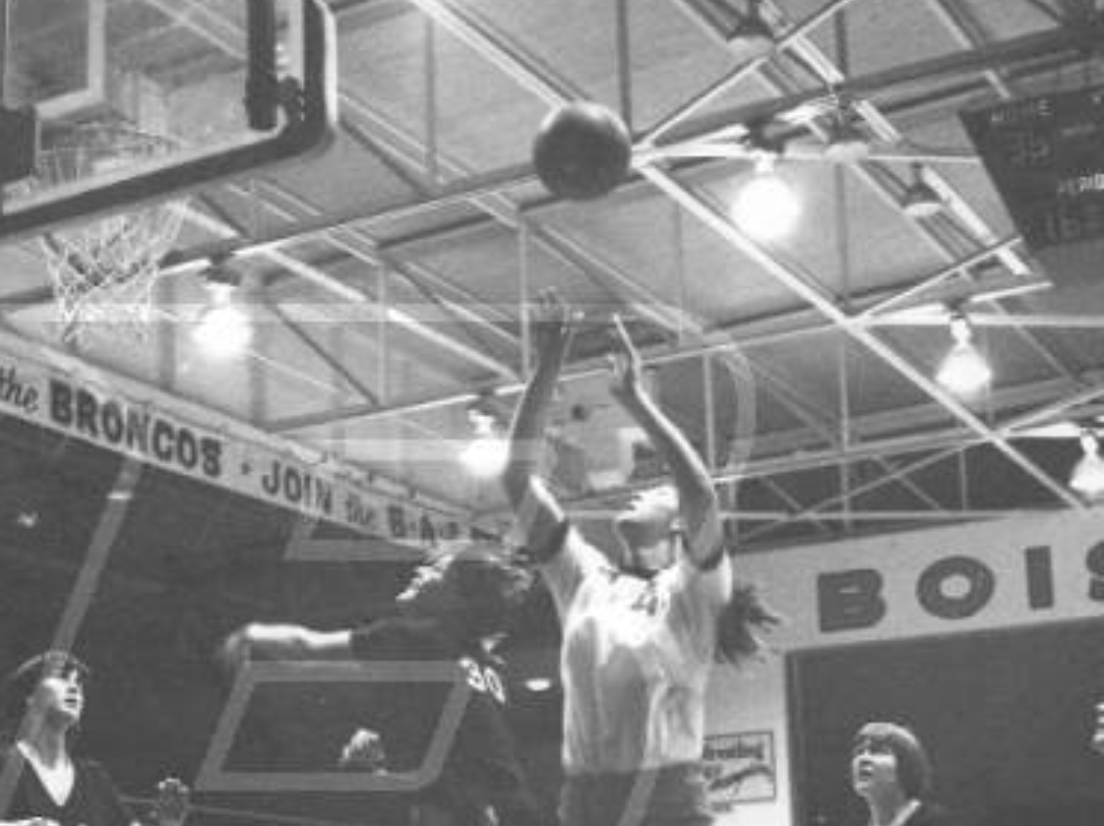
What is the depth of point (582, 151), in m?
5.301
